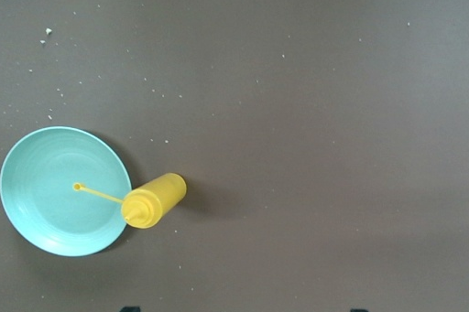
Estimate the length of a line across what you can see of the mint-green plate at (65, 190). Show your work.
Real span: about 19.8 cm
Opposite edges: (55, 253), (73, 128)
Apparent span = sqrt((73 - 55)^2 + (253 - 128)^2) = 126 px
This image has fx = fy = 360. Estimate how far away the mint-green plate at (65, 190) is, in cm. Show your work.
Distance from the camera = focal length * real span / apparent span = 360 * 19.8 / 126 = 56.6 cm
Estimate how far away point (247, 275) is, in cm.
57.8
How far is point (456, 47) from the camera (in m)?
0.516
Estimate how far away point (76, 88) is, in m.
0.525
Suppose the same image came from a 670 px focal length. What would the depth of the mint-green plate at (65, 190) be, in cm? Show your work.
Distance from the camera = focal length * real span / apparent span = 670 * 19.8 / 126 = 105.3 cm
